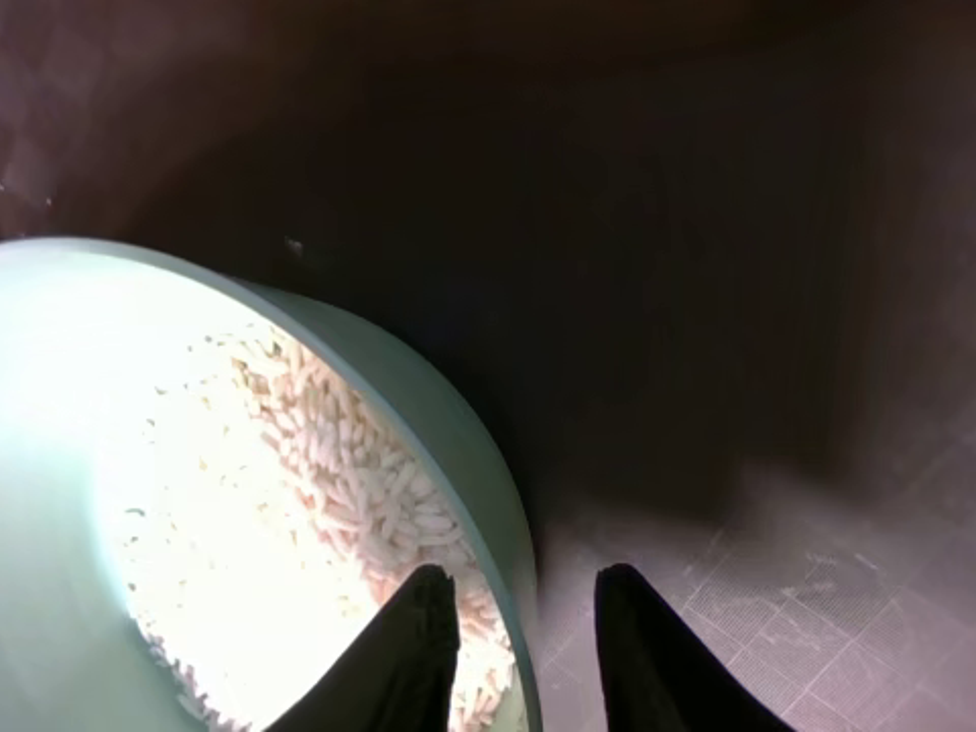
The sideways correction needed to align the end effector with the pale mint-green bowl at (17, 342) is 8.3 centimeters left.
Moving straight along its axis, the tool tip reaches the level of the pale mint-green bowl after 2.9 centimeters.
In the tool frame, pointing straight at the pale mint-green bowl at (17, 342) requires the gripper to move up.
